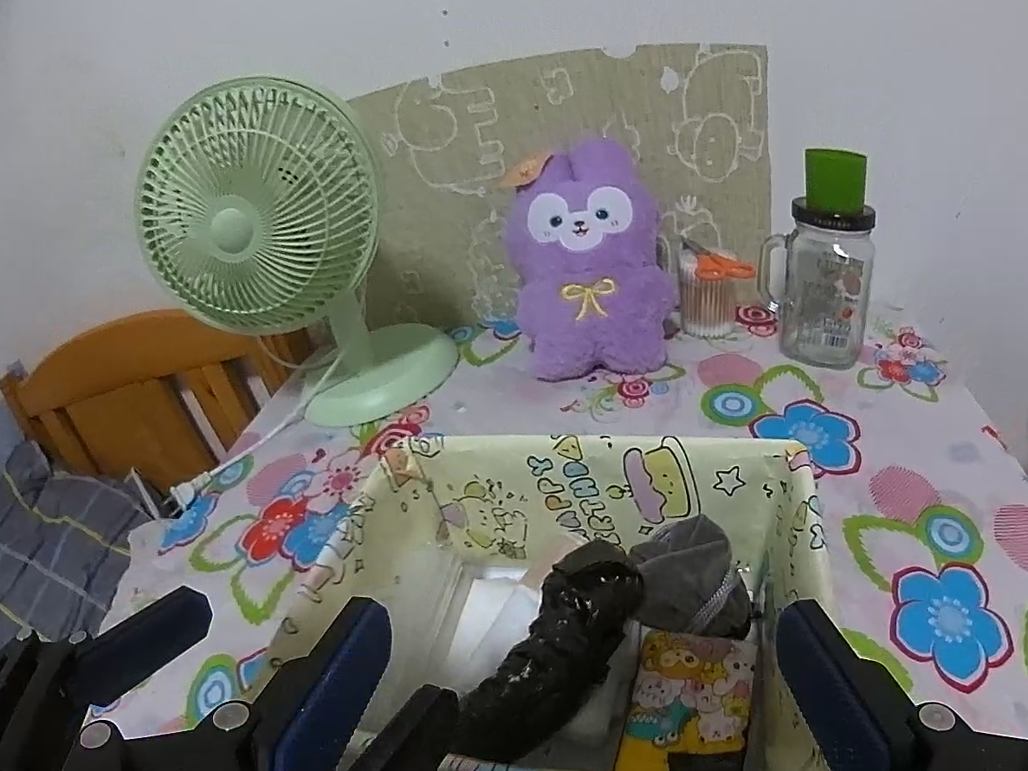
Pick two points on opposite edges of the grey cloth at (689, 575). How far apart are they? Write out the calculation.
Real size ≈ 5.3 cm
Edge pixels: (685, 518), (695, 635)
Size in pixels = √((695 - 685)² + (635 - 518)²) = 117 px
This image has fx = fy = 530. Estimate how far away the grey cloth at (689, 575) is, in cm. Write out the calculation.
Depth = focal length · real size / size in pixels = 530 · 5.3 / 117 = 24.0 cm
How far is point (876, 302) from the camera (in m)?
0.53
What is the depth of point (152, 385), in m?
0.64
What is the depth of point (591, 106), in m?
0.43
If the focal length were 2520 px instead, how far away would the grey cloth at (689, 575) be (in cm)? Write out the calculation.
Depth = focal length · real size / size in pixels = 2520 · 5.3 / 117 = 114.2 cm
